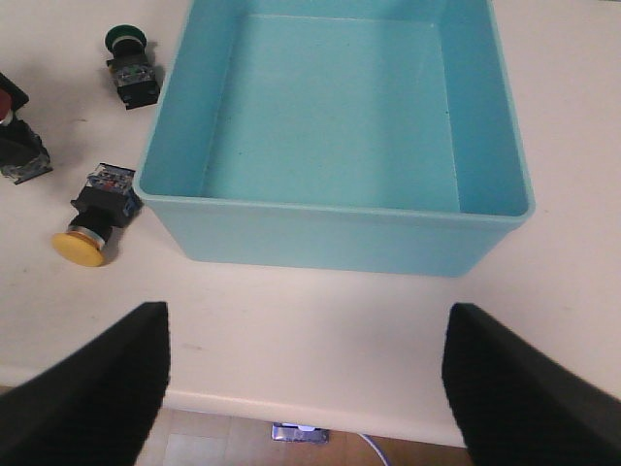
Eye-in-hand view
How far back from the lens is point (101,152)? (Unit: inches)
Approximately 16.9 in.
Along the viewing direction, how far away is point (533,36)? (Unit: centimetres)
51.4 cm, roughly.
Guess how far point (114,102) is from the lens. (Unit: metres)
Approximately 0.460 m.
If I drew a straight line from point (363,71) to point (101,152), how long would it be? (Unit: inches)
About 10.2 in, straight-line.
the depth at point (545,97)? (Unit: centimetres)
Point (545,97) sits about 47.0 cm away.
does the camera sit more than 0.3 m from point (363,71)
yes
